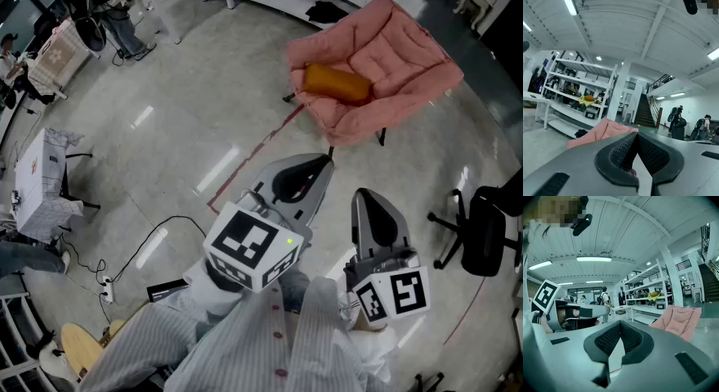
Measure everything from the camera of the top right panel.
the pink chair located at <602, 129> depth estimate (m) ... 1.08
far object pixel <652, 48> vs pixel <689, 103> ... pixel <689, 103>
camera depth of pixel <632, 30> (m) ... 1.34
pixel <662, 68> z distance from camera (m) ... 2.07
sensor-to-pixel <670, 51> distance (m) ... 1.45
